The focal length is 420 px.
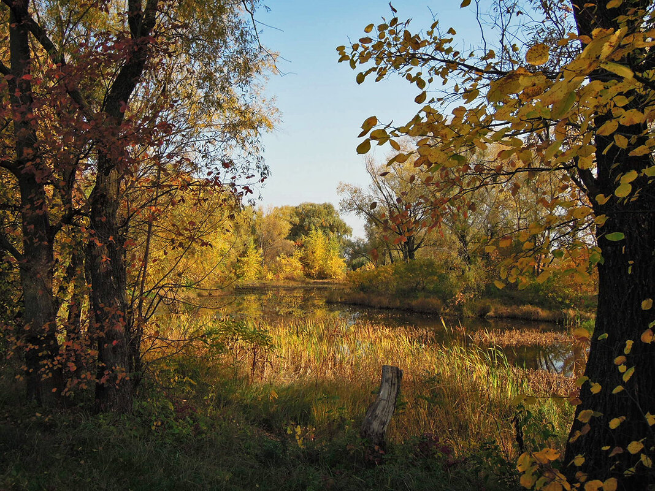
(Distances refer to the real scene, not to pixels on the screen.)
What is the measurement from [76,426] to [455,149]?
443 centimetres

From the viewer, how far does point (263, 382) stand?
6473 millimetres

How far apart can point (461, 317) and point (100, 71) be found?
18519 millimetres

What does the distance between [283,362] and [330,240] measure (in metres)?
40.0

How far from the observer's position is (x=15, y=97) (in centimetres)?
450

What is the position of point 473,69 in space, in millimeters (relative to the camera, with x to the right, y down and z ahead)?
(939, -1130, 2725)

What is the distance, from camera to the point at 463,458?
3.88 m

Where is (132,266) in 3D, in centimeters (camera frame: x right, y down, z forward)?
(-260, 28, 565)

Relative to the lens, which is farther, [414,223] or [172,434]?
[172,434]

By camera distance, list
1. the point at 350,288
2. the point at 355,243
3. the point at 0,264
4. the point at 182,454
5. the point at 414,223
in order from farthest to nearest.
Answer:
the point at 355,243
the point at 350,288
the point at 0,264
the point at 182,454
the point at 414,223

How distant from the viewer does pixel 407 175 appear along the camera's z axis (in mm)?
25500

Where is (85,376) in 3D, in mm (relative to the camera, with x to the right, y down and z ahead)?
(-2470, 1334, 4332)

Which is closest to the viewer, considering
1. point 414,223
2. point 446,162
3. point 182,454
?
point 446,162

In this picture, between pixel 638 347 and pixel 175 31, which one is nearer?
pixel 638 347

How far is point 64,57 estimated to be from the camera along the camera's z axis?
187 inches

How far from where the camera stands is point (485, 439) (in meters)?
4.76

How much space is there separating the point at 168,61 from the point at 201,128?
896mm

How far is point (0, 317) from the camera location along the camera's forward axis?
519 centimetres

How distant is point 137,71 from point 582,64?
182 inches

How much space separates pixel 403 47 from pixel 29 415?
4.74 m

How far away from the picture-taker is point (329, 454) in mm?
4105

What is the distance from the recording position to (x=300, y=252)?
147 ft
